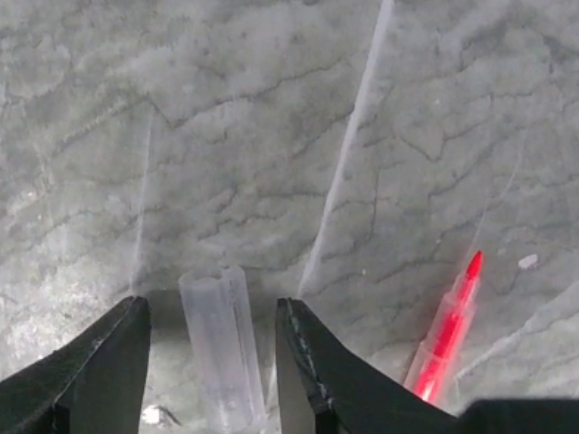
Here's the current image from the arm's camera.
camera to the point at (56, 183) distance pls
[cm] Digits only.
13.9
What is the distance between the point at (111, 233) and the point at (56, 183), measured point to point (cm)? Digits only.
1.6
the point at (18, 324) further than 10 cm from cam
yes
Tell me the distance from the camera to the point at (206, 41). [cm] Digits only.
13.2
